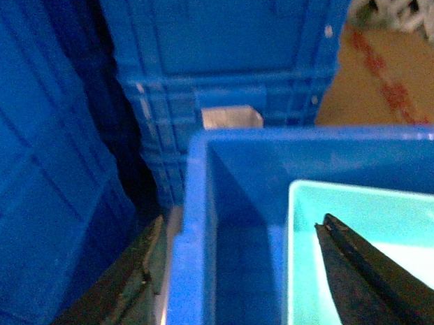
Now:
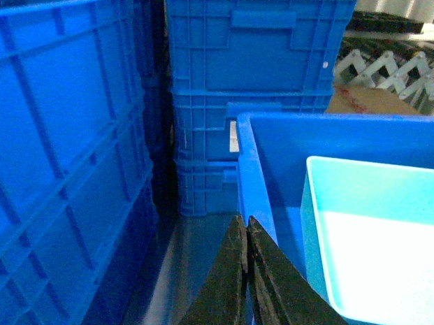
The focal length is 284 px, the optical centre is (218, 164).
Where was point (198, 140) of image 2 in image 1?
[165, 133]
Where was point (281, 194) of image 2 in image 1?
[261, 214]
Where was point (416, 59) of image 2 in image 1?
out of view
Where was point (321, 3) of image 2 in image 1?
out of view
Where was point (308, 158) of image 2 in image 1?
[292, 183]
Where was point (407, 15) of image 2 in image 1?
out of view
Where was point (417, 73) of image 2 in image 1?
out of view
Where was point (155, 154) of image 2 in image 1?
[120, 142]
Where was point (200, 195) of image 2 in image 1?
[178, 186]
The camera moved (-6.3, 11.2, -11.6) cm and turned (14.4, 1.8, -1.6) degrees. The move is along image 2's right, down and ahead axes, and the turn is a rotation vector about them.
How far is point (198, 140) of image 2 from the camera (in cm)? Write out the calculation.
Match in image 1: (165, 133)
Lens distortion: small
With the camera's turn undone = (165, 133) rotated by (-14.4, -1.8, 1.6) degrees = (155, 203)
Parallax in y = 203 - 140 = 63 px
Pixels from centre = 203 - 164 = 39 px
Depth = (focal length * move down - pixels from centre * move ahead) / parallax = (284 * 11.2 - 39 * (-11.6)) / 63 = (3180.8 - (-452.4)) / 63 = 3633.2 / 63 = 57.7 cm
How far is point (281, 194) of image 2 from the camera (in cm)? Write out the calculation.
Match in image 1: (261, 214)
Lens distortion: small
With the camera's turn undone = (261, 214) rotated by (-14.4, -1.8, 1.6) degrees = (252, 294)
Parallax in y = 294 - 194 = 100 px
Pixels from centre = 294 - 164 = 130 px
Depth = (focal length * move down - pixels from centre * move ahead) / parallax = (284 * 11.2 - 130 * (-11.6)) / 100 = (3180.8 - (-1508)) / 100 = 4688.8 / 100 = 46.9 cm
